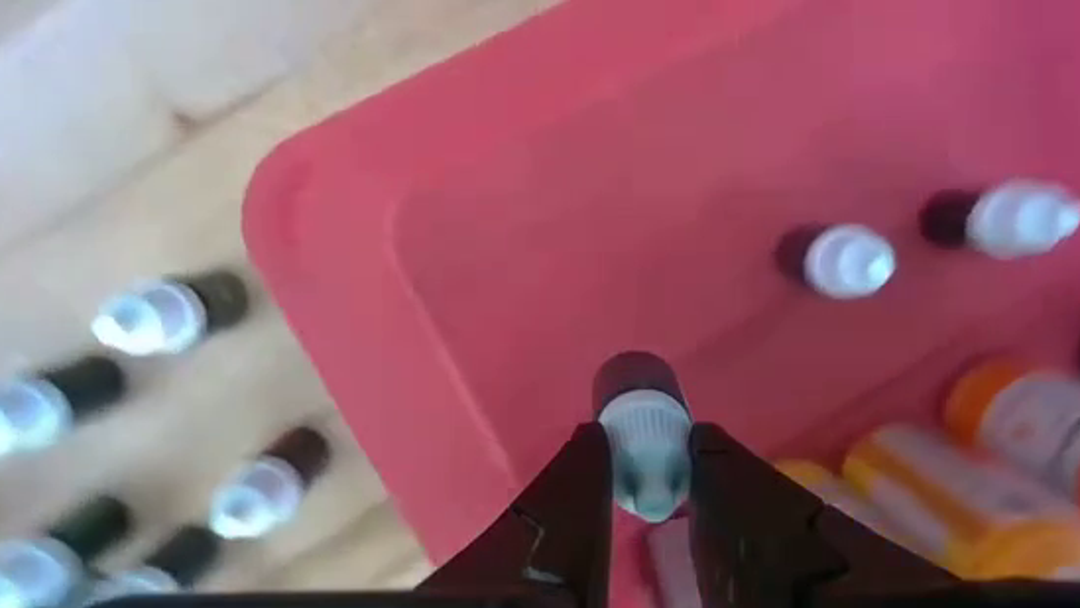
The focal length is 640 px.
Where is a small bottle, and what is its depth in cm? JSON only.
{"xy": [26, 412], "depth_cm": 16.1}
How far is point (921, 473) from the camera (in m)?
0.179
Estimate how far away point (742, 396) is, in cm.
20.7
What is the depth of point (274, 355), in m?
0.195
